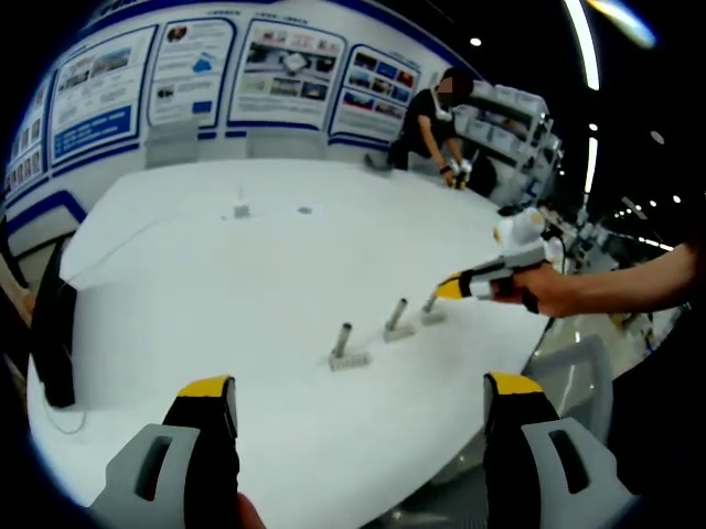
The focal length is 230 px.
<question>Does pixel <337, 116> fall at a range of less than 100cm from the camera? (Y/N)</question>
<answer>N</answer>
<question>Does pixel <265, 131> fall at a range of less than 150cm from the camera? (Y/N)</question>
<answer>Y</answer>
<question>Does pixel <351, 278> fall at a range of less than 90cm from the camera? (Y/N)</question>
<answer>Y</answer>
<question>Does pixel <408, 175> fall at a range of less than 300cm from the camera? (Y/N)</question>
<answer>Y</answer>
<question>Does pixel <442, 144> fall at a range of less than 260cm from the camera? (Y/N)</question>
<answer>Y</answer>
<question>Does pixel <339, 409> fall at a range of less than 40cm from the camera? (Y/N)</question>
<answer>Y</answer>
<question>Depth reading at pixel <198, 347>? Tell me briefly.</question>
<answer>Estimated at 23cm.</answer>
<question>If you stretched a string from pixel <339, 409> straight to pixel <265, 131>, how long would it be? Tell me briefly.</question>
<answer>Straight line: 111cm.</answer>
